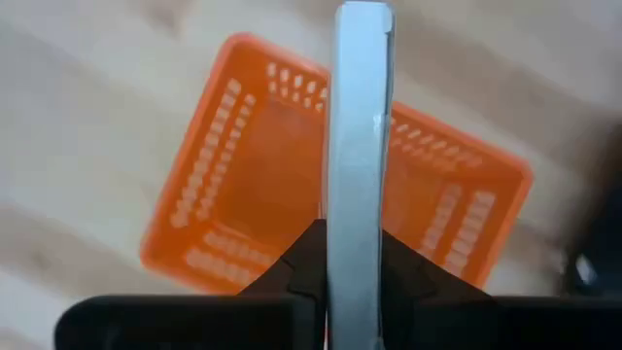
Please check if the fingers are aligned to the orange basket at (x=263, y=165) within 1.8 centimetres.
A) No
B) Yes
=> A) No
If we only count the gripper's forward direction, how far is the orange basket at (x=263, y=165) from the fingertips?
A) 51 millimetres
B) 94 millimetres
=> B) 94 millimetres
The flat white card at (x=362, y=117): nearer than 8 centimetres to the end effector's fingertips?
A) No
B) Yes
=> B) Yes
